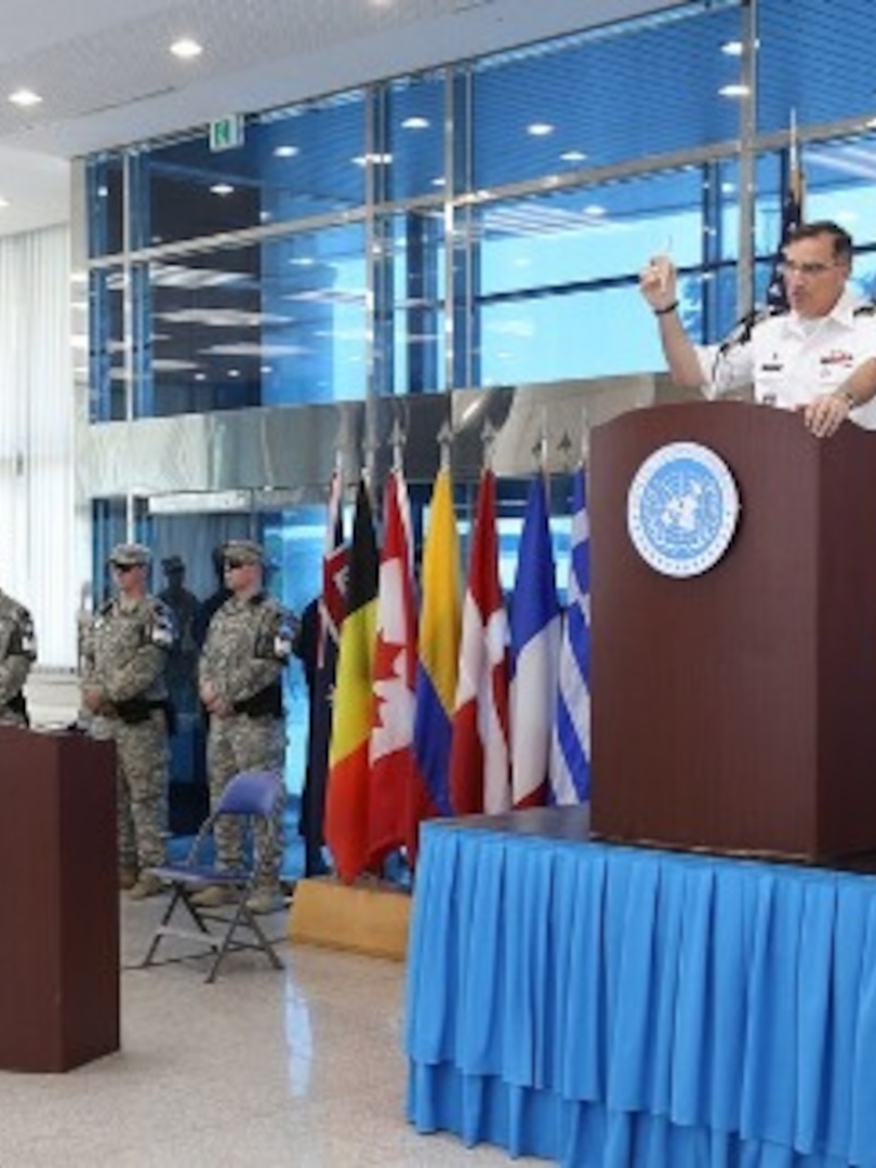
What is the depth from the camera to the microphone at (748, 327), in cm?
484.8
